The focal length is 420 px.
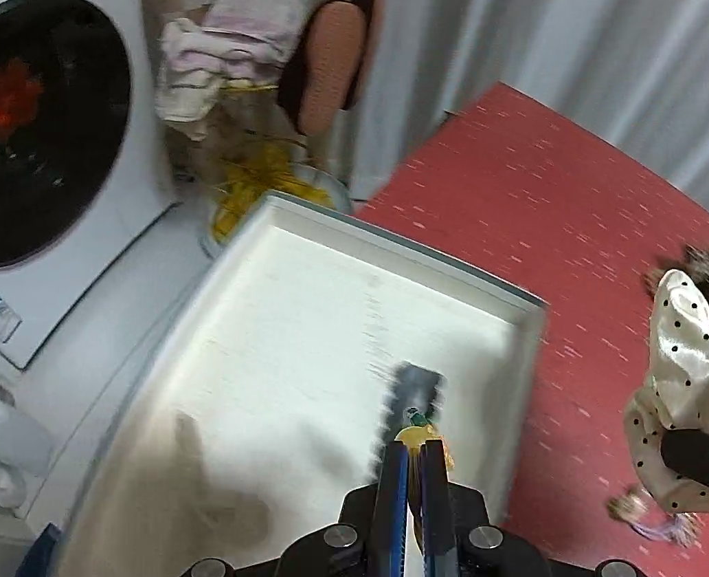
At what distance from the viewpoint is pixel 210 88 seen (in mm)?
591

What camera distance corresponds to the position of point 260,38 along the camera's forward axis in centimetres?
60.9

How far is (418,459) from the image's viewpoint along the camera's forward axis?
11.1 centimetres

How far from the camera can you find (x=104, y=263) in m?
0.89

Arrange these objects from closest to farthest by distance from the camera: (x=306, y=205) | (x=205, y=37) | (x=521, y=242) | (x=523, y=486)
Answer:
(x=523, y=486), (x=306, y=205), (x=521, y=242), (x=205, y=37)

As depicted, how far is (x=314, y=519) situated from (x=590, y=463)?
185 mm

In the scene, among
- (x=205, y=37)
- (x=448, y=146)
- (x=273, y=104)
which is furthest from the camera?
(x=273, y=104)

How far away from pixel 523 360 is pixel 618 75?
61.6cm

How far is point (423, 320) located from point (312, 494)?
0.14 m

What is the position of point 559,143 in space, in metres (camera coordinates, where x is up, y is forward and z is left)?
(0.183, 0.448, -0.238)

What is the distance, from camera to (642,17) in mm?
460

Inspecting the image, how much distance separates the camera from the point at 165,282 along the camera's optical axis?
3.138 feet

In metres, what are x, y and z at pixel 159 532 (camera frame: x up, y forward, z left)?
(-0.131, 0.194, 0.117)

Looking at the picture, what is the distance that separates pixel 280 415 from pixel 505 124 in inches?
15.87

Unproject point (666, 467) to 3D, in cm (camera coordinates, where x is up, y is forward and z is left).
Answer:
(-7.1, 12.8, -12.7)

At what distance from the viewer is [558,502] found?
22.0 cm

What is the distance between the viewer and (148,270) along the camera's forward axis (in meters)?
0.96

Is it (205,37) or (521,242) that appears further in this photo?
(205,37)

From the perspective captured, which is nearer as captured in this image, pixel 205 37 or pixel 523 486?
pixel 523 486

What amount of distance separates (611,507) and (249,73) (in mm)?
737

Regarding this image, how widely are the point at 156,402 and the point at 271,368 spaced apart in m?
0.08

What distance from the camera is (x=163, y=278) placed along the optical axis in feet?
3.15

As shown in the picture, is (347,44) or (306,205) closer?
(306,205)
